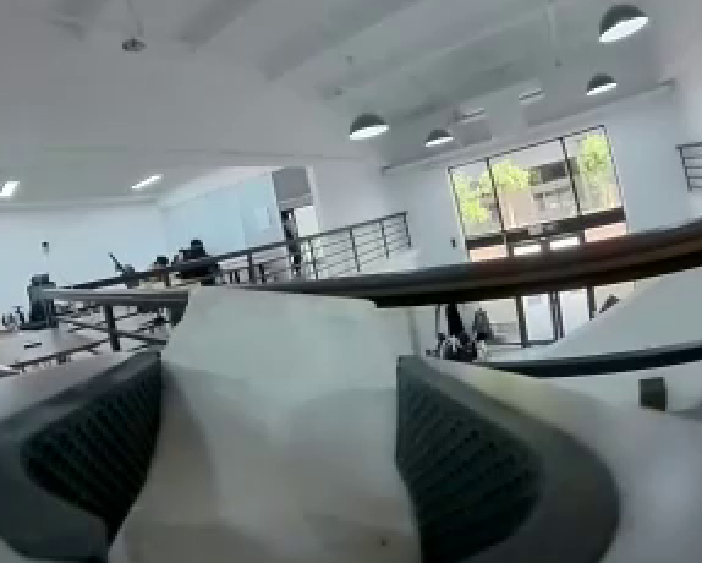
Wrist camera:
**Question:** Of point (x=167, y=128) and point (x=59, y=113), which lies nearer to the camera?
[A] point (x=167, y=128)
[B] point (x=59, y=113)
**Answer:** B

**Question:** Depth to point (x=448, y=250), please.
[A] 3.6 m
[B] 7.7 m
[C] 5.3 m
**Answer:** B

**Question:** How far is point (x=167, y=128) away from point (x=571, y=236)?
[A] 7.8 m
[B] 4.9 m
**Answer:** A

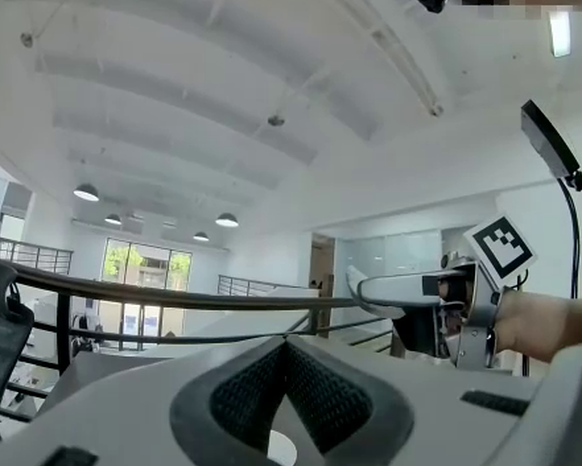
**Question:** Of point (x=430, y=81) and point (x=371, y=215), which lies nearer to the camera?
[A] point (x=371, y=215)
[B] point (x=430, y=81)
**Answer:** B

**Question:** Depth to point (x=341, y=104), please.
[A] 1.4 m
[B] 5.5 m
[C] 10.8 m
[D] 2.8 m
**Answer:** D

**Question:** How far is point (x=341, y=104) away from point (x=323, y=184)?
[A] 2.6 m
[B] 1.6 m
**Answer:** B

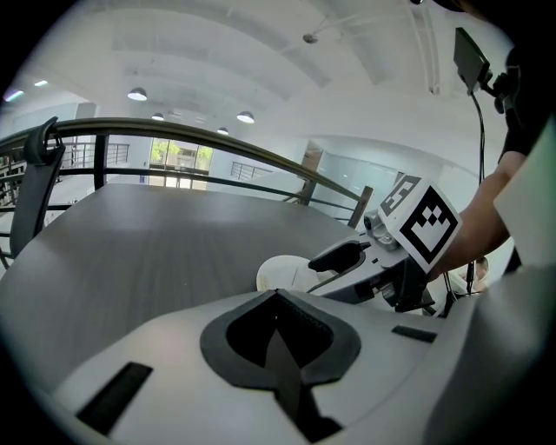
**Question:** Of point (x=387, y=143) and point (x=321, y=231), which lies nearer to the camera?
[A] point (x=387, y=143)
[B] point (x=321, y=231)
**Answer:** B

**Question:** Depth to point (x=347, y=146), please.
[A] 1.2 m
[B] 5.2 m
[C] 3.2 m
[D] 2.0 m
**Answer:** C

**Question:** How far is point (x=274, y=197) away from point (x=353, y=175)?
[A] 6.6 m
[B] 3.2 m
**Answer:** B

